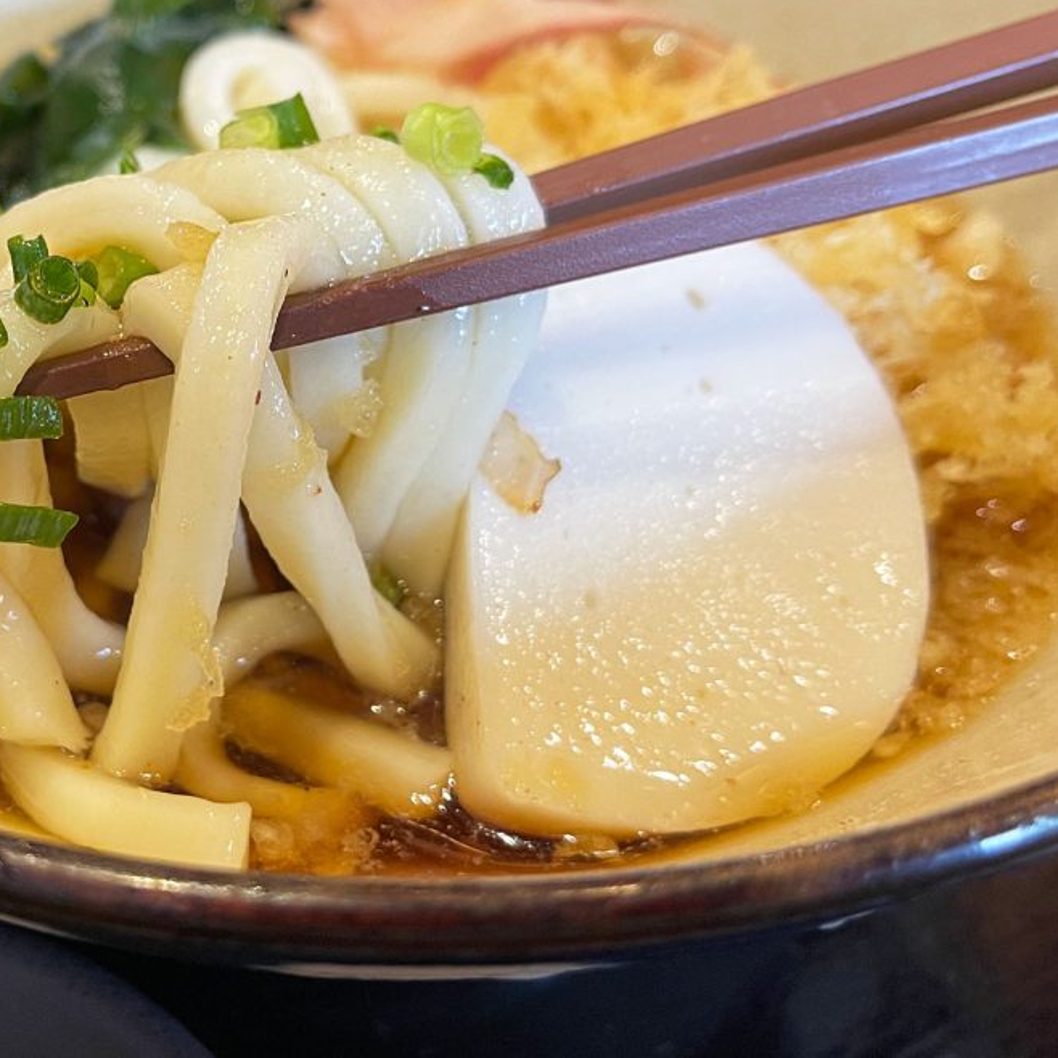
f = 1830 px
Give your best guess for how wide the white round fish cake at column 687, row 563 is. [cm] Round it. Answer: 4 centimeters
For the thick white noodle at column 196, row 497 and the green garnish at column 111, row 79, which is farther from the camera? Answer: The green garnish
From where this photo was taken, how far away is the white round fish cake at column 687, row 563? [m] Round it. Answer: 0.16 meters
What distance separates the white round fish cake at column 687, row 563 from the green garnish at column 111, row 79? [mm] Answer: 102 millimeters
